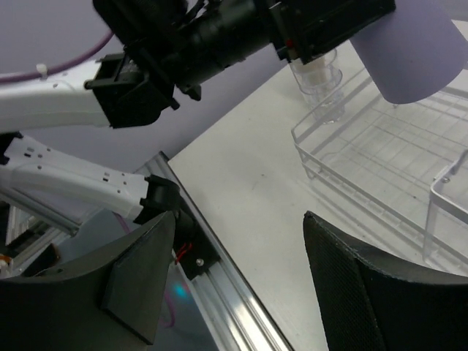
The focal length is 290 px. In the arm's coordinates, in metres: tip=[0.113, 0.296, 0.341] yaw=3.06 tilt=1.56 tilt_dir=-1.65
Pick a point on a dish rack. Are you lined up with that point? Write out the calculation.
Dish rack: at (390, 157)
Spot straight below the gripper: (339, 335)
Error right in the image ≈ 0.146 m
Error up in the image ≈ 0.269 m
Image right, in the arm's axes = (cos(yaw), sin(yaw)) = (cos(3.06), sin(3.06)) = (-0.997, 0.082)
Image up, in the arm's axes = (-sin(yaw), cos(yaw)) = (-0.082, -0.997)
Move = error right × image right + error up × image up = 0.146 × (-0.997, 0.082) + 0.269 × (-0.082, -0.997) = (-0.168, -0.256) m
New position = tip + move = (0.113, 0.296) + (-0.168, -0.256) = (-0.055, 0.040) m
Distance to move = √((-0.168)² + (-0.256)²) = 0.306 m
Lined up (within 0.02 m)? 0.306 ≥ 0.02, so no
